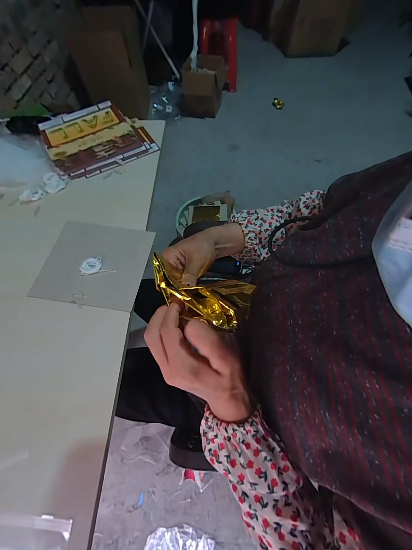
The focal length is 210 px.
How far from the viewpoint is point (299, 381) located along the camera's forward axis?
8.46 inches

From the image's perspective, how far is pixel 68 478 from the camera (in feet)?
0.867

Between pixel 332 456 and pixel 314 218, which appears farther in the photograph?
pixel 314 218

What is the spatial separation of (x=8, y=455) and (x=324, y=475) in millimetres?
388

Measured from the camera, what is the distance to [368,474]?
163mm

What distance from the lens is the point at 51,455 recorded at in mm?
277

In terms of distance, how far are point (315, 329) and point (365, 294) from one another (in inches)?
2.38

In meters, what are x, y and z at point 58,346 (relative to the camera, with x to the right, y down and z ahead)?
(-0.239, 0.116, 0.336)

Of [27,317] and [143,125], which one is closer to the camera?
[27,317]

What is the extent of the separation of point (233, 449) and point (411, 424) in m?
0.153

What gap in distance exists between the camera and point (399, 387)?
15.3cm

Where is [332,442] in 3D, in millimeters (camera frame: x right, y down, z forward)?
(113, 150, 185)

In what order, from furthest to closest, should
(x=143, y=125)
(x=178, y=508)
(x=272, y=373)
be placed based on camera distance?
(x=178, y=508) > (x=143, y=125) > (x=272, y=373)

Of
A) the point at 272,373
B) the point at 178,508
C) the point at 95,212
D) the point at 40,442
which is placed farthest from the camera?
the point at 178,508

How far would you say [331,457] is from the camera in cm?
18.5

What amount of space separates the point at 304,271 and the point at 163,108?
2.298 metres

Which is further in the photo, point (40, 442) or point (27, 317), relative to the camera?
point (27, 317)

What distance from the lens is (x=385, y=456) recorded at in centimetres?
15.5

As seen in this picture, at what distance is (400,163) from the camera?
0.221 m

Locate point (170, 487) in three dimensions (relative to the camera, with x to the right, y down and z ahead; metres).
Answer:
(-0.149, 0.899, 0.877)

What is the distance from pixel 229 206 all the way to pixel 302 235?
0.827 m

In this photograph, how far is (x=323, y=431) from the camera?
0.626 ft

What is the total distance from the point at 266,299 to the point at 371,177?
18.7cm
